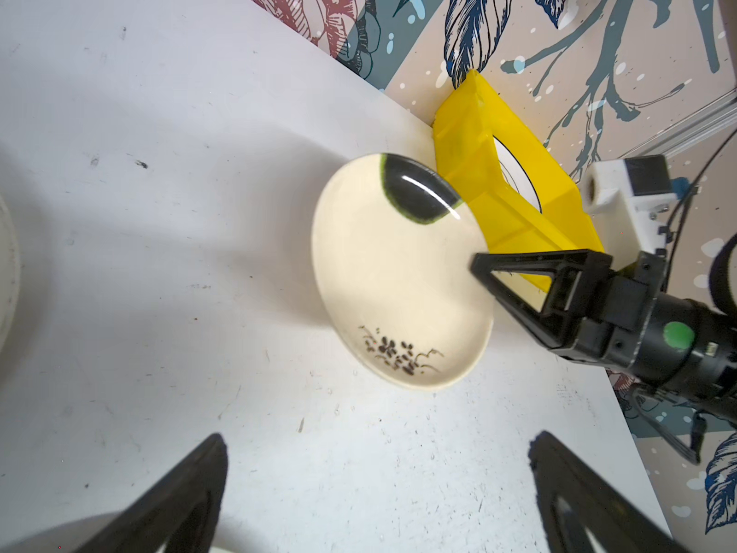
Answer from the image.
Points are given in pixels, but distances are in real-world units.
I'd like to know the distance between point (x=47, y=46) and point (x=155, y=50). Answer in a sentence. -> The estimated distance from point (x=155, y=50) to point (x=47, y=46) is 67 millimeters.
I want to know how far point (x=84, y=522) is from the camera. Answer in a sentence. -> The camera is separated from point (x=84, y=522) by 138 millimeters.
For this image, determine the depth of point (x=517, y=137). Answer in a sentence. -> The depth of point (x=517, y=137) is 554 millimeters.
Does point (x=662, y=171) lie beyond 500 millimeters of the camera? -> No
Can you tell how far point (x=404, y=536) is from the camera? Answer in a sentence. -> In this image, the depth of point (x=404, y=536) is roughly 225 millimeters.
